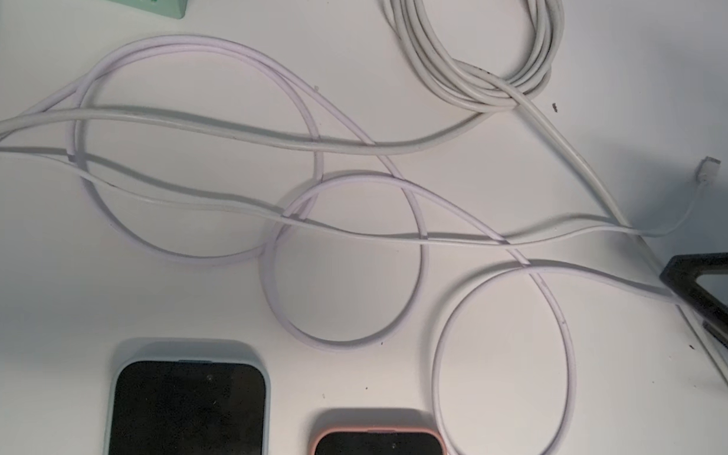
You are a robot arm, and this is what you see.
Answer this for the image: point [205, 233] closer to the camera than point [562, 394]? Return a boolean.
True

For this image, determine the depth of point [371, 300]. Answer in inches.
8.8

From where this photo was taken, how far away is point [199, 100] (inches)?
8.8

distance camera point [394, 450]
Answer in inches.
7.8

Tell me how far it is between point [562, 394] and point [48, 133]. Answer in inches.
12.5

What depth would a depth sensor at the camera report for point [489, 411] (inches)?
8.9

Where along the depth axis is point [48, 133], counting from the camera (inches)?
7.7

